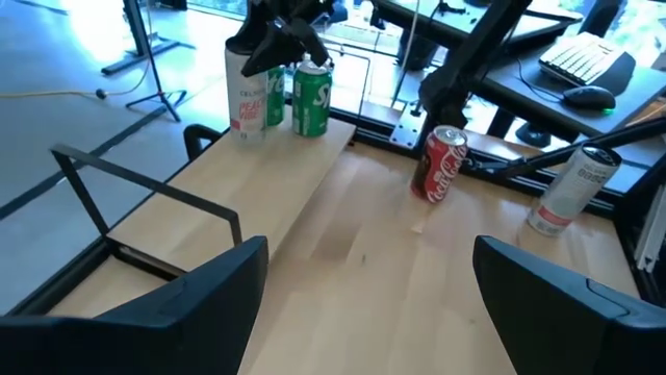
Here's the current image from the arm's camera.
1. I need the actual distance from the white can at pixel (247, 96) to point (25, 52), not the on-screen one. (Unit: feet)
I'd say 10.6 feet.
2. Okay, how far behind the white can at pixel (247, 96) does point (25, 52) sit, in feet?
by 6.9 feet
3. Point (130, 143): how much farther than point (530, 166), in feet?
Looks like 4.4 feet.
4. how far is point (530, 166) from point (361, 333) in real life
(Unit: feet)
Straight line: 1.4 feet.
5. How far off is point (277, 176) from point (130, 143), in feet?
That's roughly 6.0 feet.
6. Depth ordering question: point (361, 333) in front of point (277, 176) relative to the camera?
Yep.
